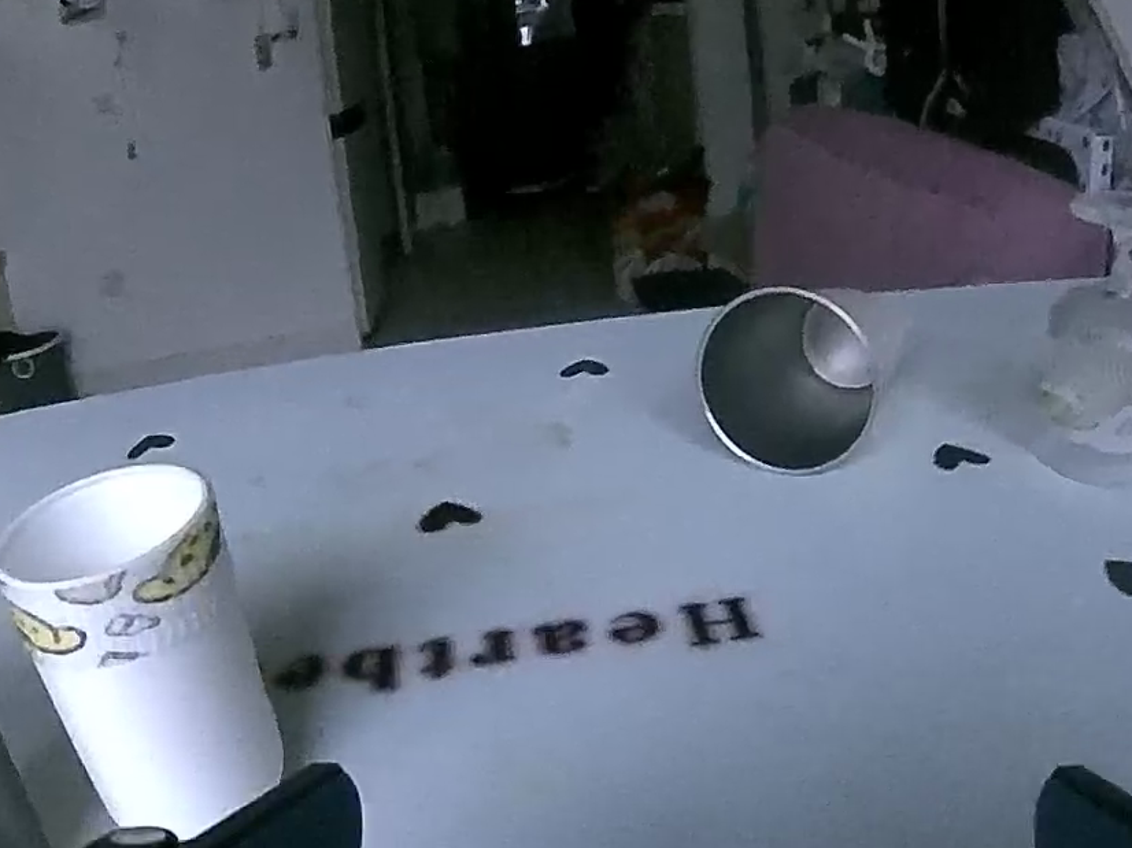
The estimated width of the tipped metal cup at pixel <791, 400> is 8.5 centimeters.
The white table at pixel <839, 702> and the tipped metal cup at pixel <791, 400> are 19.1 centimeters apart.
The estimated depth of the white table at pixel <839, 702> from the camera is 32.0 centimeters.
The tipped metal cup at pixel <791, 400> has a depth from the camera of 47.2 centimeters.
